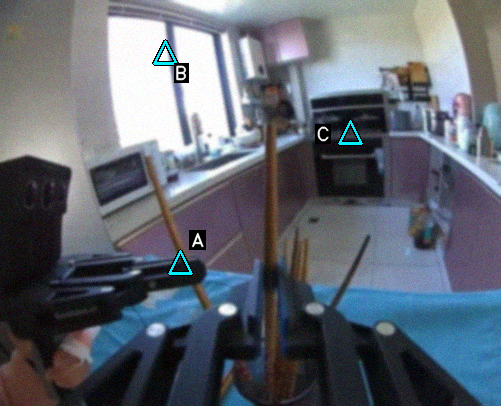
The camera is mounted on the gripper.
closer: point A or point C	Point A.
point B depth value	155 cm.
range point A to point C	233 cm.
